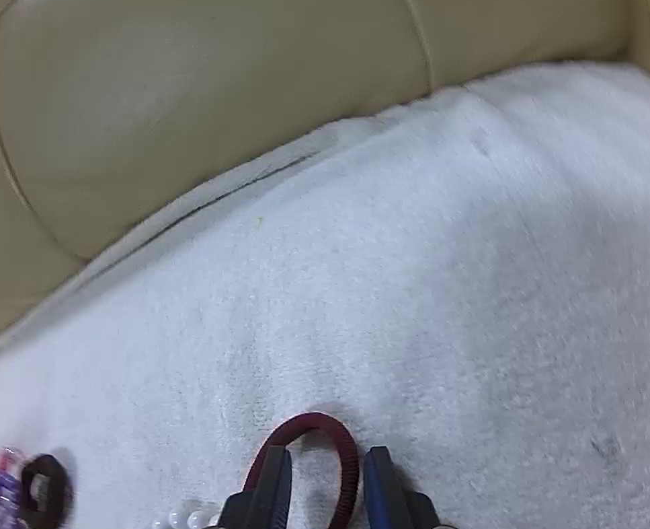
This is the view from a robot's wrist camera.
Is the point at (521,425) nearer the camera than the point at (50,186) is? -> yes
Checking: how far is the point at (516,122) from my camera right now? Give it in centimetres. -> 18.9 cm
Find out if the point at (319,152) is farther than 40 cm from the camera -> no
Checking: how far is the point at (200,51) from my camera right now? Give it in centimetres. -> 21.4 cm
Quick one: the point at (175,344) or the point at (355,385), which is farther out from the camera? -> the point at (175,344)
